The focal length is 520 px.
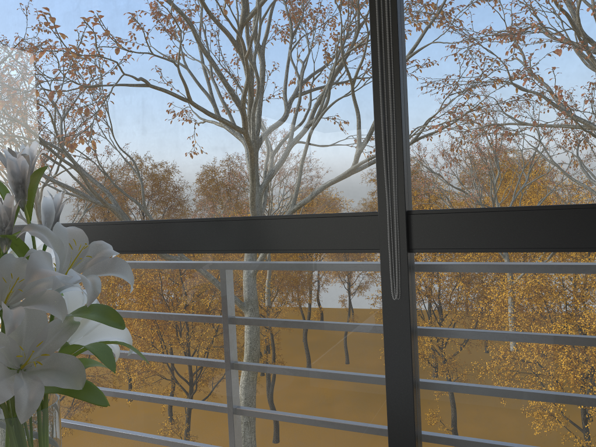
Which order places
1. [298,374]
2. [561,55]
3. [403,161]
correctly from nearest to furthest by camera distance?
[403,161] < [561,55] < [298,374]

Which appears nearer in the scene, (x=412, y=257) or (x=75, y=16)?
(x=75, y=16)

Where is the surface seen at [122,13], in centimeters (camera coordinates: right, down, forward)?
(-119, -139, 351)

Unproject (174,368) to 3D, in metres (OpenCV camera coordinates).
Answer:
(-8.29, 10.04, 34.60)

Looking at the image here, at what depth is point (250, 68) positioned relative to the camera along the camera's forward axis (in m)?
13.1

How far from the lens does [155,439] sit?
478 centimetres

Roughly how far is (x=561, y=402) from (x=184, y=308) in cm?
3471

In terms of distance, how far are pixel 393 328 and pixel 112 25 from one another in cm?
320

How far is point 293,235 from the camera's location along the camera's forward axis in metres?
1.26

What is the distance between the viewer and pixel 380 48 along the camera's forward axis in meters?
1.12

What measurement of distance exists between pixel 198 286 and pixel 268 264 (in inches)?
1118

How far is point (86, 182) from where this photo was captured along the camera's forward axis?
40.7ft

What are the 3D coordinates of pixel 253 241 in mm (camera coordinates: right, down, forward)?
(-112, 58, 1302)

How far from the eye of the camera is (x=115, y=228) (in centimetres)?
148

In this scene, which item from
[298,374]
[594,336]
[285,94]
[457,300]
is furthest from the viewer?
[457,300]

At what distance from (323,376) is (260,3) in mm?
10134

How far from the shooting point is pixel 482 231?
1078 millimetres

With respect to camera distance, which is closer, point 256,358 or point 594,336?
point 594,336

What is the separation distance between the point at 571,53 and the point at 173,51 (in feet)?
7.85

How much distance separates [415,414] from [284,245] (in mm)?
485

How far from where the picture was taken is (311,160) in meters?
3.20

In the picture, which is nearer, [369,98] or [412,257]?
[369,98]

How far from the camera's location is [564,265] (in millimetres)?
3979
